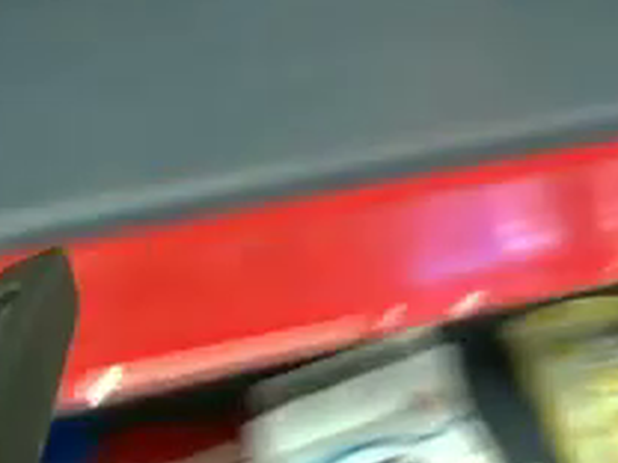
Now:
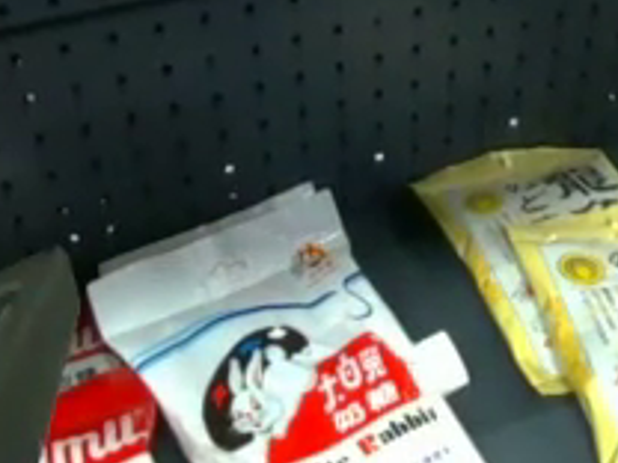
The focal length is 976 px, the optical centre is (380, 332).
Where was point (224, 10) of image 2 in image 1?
hidden
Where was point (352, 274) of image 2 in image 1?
[450, 418]
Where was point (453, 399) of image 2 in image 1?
out of view
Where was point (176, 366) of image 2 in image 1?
out of view
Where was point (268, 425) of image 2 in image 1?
out of view
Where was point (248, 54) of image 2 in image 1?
hidden
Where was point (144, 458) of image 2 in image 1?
out of view
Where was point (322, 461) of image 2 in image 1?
out of view
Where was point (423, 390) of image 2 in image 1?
out of view
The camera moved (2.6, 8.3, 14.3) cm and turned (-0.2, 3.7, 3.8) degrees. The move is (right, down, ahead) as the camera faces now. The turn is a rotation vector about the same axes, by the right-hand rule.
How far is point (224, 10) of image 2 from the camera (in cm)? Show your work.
Same point in image 1: hidden, so can't triangulate
Estimated depth ≈ 51.7 cm
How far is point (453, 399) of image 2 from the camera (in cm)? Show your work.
Same point in image 1: out of view, so can't triangulate
Estimated depth ≈ 52.1 cm
